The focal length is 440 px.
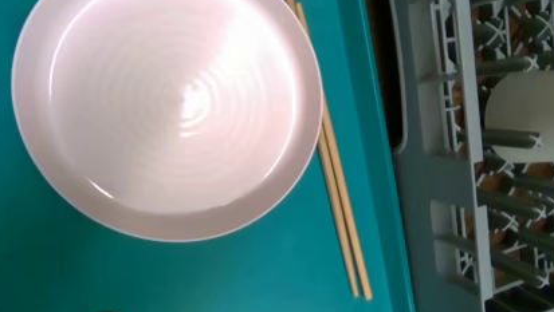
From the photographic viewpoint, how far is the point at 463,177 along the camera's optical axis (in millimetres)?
268

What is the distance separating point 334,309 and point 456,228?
12.4cm

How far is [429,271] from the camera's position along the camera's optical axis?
328 mm

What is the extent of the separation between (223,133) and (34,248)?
0.462ft

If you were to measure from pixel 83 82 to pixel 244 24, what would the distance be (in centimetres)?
10.8

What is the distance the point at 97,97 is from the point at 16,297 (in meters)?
0.140

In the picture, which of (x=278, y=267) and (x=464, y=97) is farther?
(x=278, y=267)

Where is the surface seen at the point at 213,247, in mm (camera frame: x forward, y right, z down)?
(324, -45, 67)

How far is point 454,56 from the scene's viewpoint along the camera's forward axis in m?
0.274

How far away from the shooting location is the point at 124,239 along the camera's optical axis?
1.015ft

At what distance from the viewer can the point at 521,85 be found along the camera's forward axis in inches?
12.21

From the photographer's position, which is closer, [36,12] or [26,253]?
[36,12]

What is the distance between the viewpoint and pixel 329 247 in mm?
345

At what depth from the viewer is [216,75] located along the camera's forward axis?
310mm

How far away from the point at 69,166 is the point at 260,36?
15.0 centimetres

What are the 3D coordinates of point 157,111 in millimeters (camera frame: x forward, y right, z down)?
(304, -77, -29)

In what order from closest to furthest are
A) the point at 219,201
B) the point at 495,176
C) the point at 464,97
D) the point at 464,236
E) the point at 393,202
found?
1. the point at 464,97
2. the point at 464,236
3. the point at 219,201
4. the point at 393,202
5. the point at 495,176

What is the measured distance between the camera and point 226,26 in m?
0.307

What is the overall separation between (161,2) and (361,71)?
0.475 ft

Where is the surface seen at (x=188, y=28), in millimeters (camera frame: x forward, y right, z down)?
(303, -57, -83)

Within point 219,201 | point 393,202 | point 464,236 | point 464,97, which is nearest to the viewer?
point 464,97

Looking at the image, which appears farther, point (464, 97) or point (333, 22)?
point (333, 22)

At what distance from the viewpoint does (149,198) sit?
306 mm
